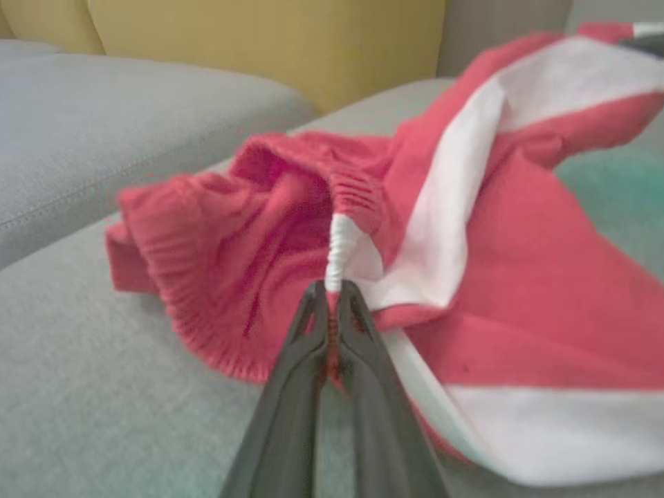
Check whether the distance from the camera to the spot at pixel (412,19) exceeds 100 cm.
Nope.
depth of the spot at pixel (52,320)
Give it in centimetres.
About 16.0 cm.
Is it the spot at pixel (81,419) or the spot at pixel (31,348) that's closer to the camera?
The spot at pixel (81,419).
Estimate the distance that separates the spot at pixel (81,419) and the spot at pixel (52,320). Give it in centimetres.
About 7.0 cm.
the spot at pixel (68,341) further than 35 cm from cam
Nope.
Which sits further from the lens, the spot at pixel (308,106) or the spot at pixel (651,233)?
The spot at pixel (308,106).
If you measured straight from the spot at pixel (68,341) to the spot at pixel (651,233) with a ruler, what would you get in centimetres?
About 30.7 cm.
